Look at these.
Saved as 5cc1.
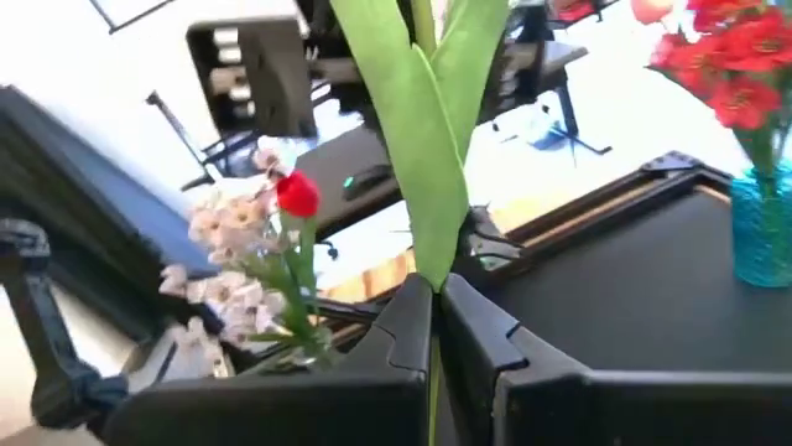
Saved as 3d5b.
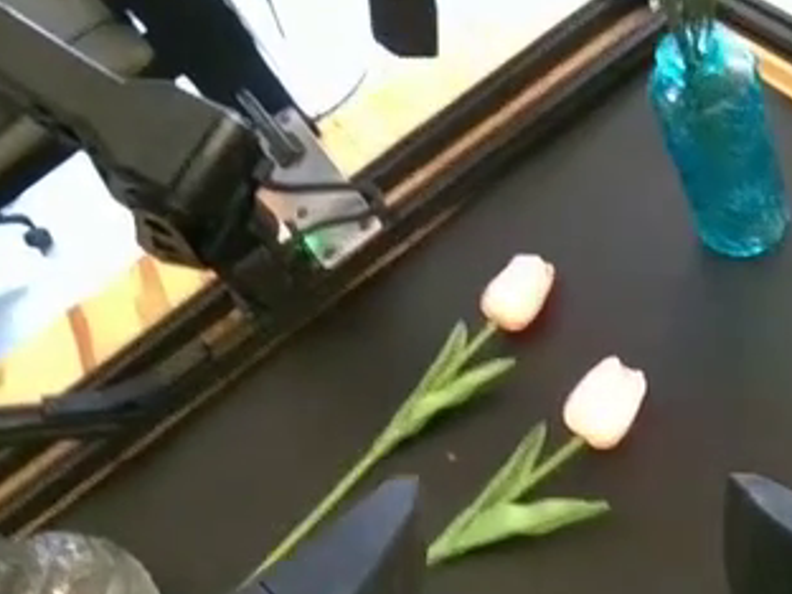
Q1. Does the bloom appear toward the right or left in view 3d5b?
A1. right

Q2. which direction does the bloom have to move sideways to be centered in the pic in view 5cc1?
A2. left

